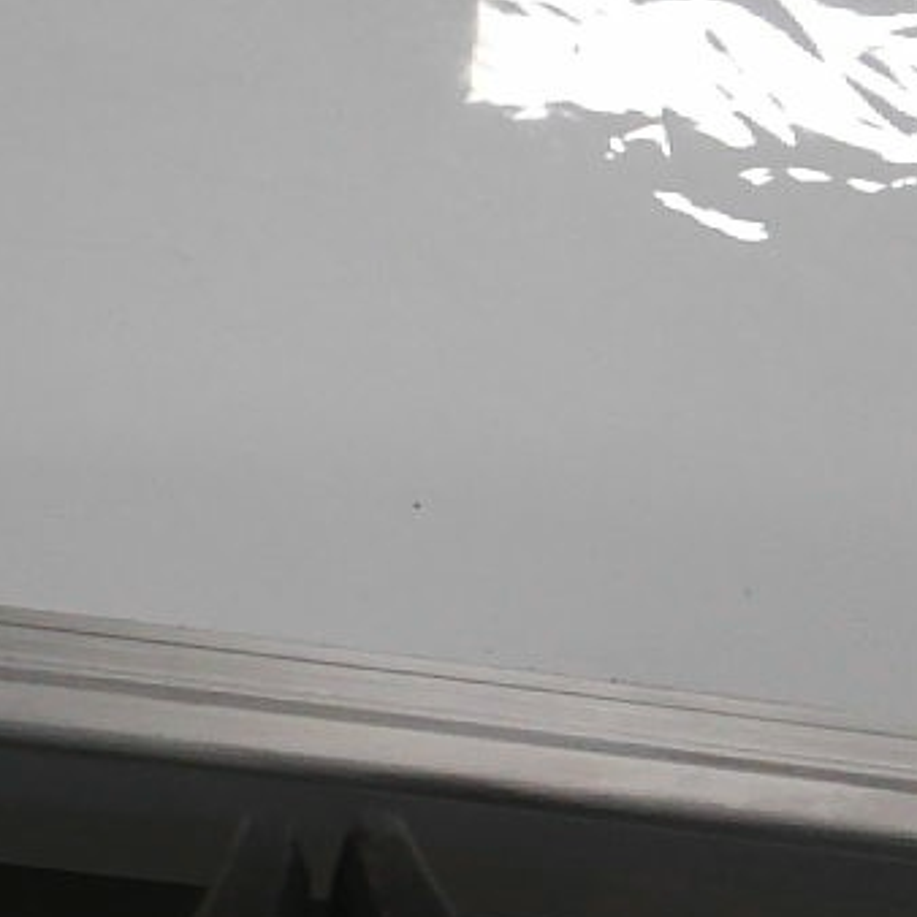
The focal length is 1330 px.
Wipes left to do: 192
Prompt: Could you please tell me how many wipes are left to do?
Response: There are 192 wipes left to do.

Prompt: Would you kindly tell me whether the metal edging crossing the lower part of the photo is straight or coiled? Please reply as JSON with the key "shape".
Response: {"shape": "straight"}

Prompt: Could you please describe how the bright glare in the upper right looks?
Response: It is a bright white patch with jagged, streaky edges and a few separate flecks below it.

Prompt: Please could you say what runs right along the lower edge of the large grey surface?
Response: A pale metal strip

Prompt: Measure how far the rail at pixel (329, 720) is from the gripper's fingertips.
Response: 0.080 m

